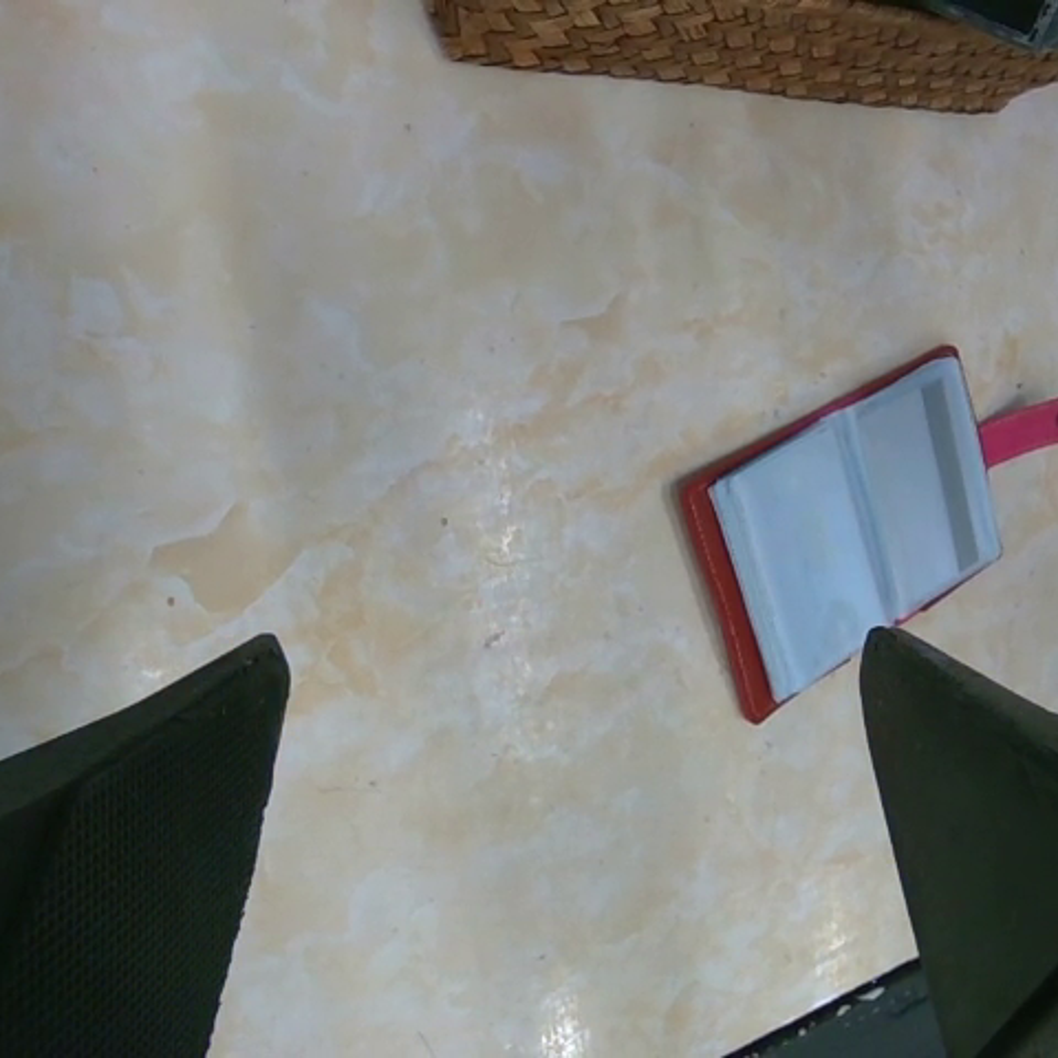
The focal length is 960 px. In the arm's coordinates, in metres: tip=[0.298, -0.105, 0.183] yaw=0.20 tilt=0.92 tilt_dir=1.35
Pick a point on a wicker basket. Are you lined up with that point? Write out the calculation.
Wicker basket: pixel (807, 49)
Where the gripper would land if lowered straight down: (327, 566)
Error right in the picture ≈ 0.146 m
Error up in the picture ≈ 0.168 m
Picture right, in the arm's axes = (cos(yaw), sin(yaw)) = (cos(0.20), sin(0.20)) = (0.980, 0.199)
Picture up, in the arm's axes = (-sin(yaw), cos(yaw)) = (-0.199, 0.980)
Move = error right * picture right + error up * picture up = 0.146 * (0.980, 0.199) + 0.168 * (-0.199, 0.980) = (0.110, 0.194) m
New position = tip + move = (0.298, -0.105) + (0.110, 0.194) = (0.408, 0.089) m
Distance to move = sqrt(0.110^2 + 0.194^2) = 0.223 m
Lined up (within 0.02 m)? 0.223 >= 0.02, so no
